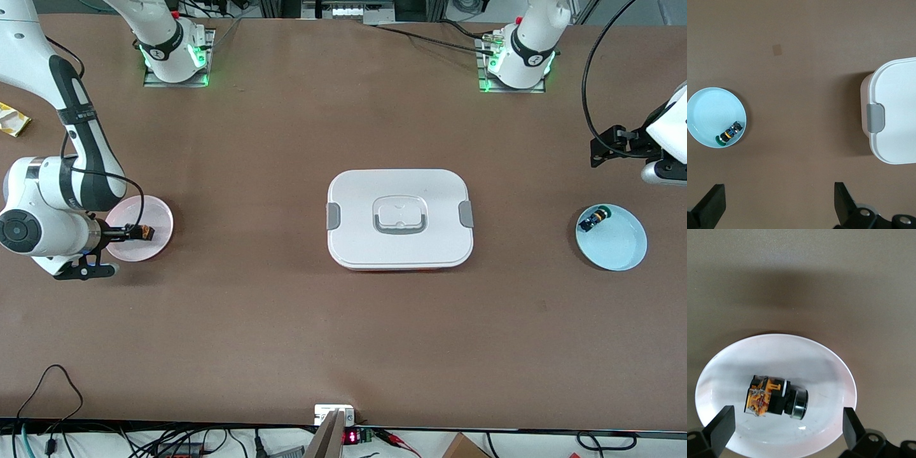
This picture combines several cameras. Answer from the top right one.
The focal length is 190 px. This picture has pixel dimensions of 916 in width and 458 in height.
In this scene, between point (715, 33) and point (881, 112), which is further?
point (715, 33)

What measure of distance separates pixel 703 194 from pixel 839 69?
59.7 centimetres

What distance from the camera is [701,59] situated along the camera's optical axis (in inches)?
20.71

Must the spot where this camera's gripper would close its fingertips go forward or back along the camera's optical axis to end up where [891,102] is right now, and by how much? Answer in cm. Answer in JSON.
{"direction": "forward", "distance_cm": 24.9}

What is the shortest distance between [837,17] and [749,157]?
1.615ft

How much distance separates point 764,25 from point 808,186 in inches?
20.11

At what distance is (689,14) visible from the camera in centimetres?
50.4

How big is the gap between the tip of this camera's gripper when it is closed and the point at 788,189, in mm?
479

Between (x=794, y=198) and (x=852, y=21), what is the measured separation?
573 millimetres

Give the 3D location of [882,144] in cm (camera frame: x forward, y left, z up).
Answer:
(42.9, -18.5, -6.9)

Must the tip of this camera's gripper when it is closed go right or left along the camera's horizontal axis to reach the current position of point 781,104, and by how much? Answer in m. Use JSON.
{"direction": "left", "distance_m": 0.043}

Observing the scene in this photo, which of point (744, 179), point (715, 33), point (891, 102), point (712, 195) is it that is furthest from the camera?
point (744, 179)

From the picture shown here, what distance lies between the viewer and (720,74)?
535mm

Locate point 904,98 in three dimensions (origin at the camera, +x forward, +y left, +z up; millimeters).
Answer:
(411, -223, 36)

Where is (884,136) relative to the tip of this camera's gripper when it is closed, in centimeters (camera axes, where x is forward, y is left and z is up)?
(26.2, -20.5, 1.5)

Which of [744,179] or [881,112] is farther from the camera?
[744,179]

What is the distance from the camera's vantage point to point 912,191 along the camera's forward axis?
2.038ft

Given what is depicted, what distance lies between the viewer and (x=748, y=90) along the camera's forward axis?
1.792ft

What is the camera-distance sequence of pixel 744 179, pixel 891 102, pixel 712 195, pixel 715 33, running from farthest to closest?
pixel 744 179 → pixel 715 33 → pixel 891 102 → pixel 712 195

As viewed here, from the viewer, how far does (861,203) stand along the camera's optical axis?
2.040 ft

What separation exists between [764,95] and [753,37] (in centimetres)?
16.7

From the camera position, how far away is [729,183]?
23.44 inches

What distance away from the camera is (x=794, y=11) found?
1.688 ft

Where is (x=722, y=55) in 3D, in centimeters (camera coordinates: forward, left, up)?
(52.6, 23.0, 17.3)

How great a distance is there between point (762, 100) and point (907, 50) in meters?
0.443

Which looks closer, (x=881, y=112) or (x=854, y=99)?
(x=881, y=112)

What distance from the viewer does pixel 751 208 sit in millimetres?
614
